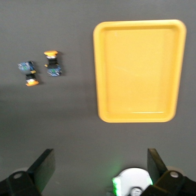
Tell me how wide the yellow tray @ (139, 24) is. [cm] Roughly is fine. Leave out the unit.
27
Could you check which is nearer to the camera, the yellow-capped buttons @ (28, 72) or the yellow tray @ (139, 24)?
yellow tray
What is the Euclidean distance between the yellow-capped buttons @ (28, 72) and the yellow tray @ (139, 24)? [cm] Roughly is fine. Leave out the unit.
39
